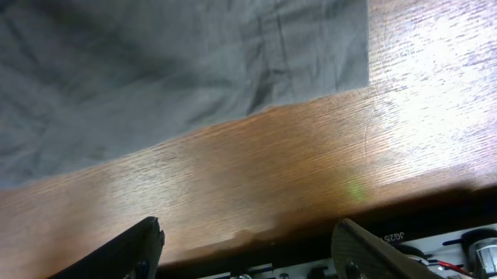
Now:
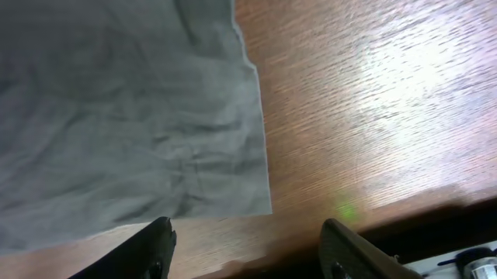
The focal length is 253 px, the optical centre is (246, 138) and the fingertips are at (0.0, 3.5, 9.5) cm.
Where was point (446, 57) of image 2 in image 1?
[456, 32]
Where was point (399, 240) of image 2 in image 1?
[404, 220]
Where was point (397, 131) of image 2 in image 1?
[406, 105]
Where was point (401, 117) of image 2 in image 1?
[410, 91]
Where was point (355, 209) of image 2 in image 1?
[363, 185]
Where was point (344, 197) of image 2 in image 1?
[353, 171]
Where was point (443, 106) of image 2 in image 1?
[452, 81]
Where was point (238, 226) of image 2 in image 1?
[249, 195]
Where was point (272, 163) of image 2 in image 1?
[286, 130]
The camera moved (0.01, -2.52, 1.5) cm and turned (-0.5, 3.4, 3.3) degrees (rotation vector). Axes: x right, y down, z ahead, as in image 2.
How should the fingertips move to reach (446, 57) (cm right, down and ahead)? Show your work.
Match in image 1: (456, 32)
Lens distortion: small
With the camera's turn undone = (456, 32) rotated by (0.5, -3.4, -3.3) degrees = (426, 23)
Disparity in y = 23 - 57 = -34 px
Pixels from centre = 23 - 138 = -115 px
Depth = (focal length × move down - pixels from centre × move ahead) / disparity = (253 × (-2.52) - (-115) × 1.5) / (-34) = (-637.56 - (-172.5)) / (-34) = -465.06 / (-34) = 13.7 cm
Right of the camera ≈ 11.0 cm
Down from the camera ≈ -4.4 cm
From the fingertips = (right, down, depth) - fingertips = (11.0, -4.4, 13.7) - (0.0, 3.5, 9.5) = (11.0, -7.9, 4.2) cm
Between the fingers? no
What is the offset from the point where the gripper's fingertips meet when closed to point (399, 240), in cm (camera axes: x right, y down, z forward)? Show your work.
Match in image 1: (404, 220)
Lens distortion: small
With the camera's turn undone = (404, 220) rotated by (0.5, -3.4, -3.3) degrees = (388, 206)
Disparity in y = 206 - 240 = -34 px
Pixels from centre = 206 - 138 = 68 px
Depth = (focal length × move down - pixels from centre × move ahead) / disparity = (253 × (-2.52) - 68 × 1.5) / (-34) = (-637.56 - 102) / (-34) = -739.56 / (-34) = 21.8 cm
Right of the camera ≈ 13.4 cm
Down from the camera ≈ 8.9 cm
From the fingertips = (right, down, depth) - fingertips = (13.4, 8.9, 21.8) - (0.0, 3.5, 9.5) = (13.4, 5.4, 12.3) cm
Between the fingers? no
